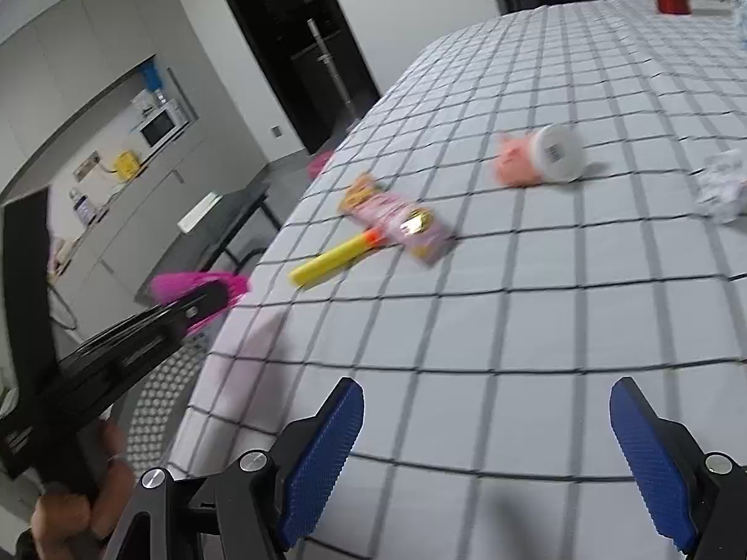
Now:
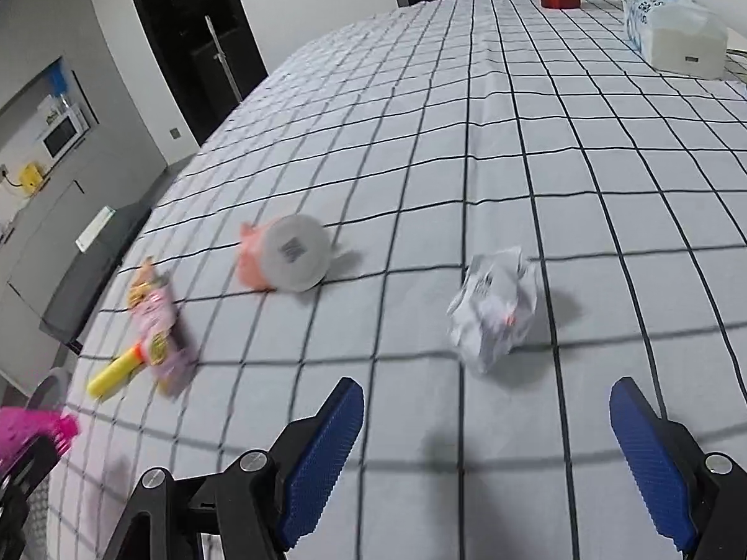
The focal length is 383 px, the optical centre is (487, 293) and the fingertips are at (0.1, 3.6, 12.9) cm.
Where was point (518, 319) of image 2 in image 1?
out of view
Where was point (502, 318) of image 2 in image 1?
[742, 182]
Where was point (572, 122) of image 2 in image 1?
[726, 96]
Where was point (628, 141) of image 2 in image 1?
out of view
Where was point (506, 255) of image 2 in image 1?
[729, 157]
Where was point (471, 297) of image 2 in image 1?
[714, 174]
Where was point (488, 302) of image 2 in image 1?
[731, 175]
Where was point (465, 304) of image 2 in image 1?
[713, 177]
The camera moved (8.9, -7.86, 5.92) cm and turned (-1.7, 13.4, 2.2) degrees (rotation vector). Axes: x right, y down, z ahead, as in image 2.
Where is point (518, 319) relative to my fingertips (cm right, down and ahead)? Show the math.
In image 1: out of view, so can't triangulate
Depth by eye ≈ 13.6 cm
Right of the camera = (x - centre x) · depth / focal length = (518 - 487) · 13.6 / 383 = 1.1 cm
Down from the camera = (y - centre y) · depth / focal length = (319 - 293) · 13.6 / 383 = 0.9 cm
Offset = (right, down, depth) - fingertips = (1.1, 0.9, 13.6) - (0.1, 3.6, 12.9) = (1.0, -2.7, 0.7) cm
Between the fingers? no
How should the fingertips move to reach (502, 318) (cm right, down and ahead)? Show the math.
In image 1: (742, 182)
Lens distortion: too large to triangulate
Depth by eye ≈ 13.2 cm
Right of the camera = (x - centre x) · depth / focal length = (502 - 487) · 13.2 / 383 = 0.5 cm
Down from the camera = (y - centre y) · depth / focal length = (318 - 293) · 13.2 / 383 = 0.9 cm
Offset = (right, down, depth) - fingertips = (0.5, 0.9, 13.2) - (0.1, 3.6, 12.9) = (0.4, -2.7, 0.3) cm
Between the fingers? no
